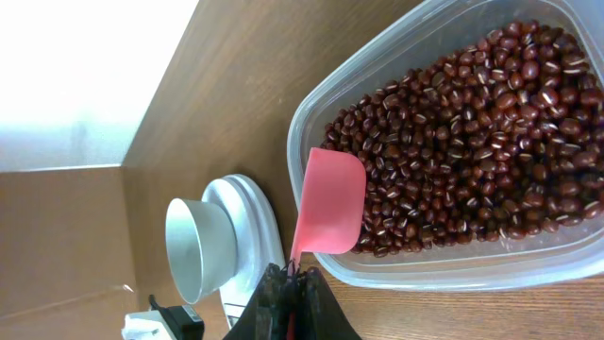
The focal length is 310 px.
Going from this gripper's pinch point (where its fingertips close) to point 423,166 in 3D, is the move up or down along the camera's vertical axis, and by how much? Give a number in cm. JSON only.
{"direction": "up", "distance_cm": 3.6}

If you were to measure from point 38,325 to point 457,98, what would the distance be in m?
1.15

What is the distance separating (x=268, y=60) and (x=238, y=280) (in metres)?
0.25

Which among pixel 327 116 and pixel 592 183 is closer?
pixel 592 183

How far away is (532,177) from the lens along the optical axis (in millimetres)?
130

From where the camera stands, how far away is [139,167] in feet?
2.82

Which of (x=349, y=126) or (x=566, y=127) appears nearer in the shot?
(x=566, y=127)

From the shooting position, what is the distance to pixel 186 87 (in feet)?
1.80

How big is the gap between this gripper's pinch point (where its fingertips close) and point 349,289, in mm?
194

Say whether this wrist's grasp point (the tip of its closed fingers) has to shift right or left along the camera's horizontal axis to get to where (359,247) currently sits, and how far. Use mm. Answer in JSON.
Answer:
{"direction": "right", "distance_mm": 36}

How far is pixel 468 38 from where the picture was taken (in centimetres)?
13.8

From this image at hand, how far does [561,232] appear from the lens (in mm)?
117

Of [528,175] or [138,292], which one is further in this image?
[138,292]

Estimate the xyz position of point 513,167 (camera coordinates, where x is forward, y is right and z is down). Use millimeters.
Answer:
(136, 96, -1)

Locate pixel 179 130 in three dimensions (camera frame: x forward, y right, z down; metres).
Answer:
(0.588, -0.230, -0.075)

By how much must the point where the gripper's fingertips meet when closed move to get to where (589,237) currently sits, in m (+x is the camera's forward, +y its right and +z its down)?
(0.009, 0.099, -0.012)

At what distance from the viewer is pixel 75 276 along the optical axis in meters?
0.91

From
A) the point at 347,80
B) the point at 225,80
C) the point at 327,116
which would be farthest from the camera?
the point at 225,80

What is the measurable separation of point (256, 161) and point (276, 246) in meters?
0.11

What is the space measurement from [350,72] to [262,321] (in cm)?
13.5

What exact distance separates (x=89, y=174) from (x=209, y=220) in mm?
918

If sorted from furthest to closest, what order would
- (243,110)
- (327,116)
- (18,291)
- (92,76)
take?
(18,291) → (92,76) → (243,110) → (327,116)

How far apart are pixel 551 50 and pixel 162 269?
0.80m

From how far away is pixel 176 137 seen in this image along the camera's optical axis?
59.9 centimetres

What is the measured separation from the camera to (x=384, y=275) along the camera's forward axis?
160 millimetres

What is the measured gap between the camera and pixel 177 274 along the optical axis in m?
0.38

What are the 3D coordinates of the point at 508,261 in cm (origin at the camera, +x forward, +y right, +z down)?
(12.1, 8.3, 3.6)
